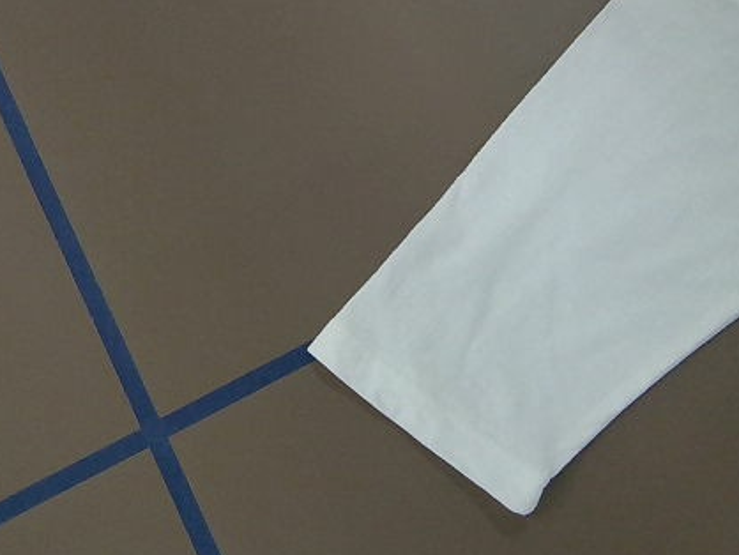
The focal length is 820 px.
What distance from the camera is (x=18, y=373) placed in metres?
0.405

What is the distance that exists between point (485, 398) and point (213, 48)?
23.5cm

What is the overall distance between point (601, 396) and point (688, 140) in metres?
0.144

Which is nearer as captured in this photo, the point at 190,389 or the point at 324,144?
the point at 190,389

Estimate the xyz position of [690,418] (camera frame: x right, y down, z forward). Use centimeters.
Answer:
(15.6, 6.8, 41.3)

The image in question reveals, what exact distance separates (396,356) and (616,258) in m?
0.123

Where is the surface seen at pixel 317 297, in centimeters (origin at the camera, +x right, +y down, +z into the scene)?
(-2.7, 1.0, 41.8)

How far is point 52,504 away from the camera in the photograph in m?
0.395

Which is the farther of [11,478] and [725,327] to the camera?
[725,327]

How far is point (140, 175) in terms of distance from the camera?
426mm

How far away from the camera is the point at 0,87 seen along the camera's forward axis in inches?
17.06

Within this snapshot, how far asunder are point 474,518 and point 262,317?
0.141 m

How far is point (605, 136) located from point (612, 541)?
0.202 metres

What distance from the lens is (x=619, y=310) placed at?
1.383 ft

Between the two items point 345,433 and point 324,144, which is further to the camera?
point 324,144

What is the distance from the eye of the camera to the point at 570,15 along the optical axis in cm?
45.2

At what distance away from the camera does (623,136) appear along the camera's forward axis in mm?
439

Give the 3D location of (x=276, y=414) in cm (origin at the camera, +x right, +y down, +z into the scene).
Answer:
(-4.6, 6.7, 40.7)

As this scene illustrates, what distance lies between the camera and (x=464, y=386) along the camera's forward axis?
411mm

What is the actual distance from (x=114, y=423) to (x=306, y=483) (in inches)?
3.89

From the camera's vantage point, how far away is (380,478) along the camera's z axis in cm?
40.3
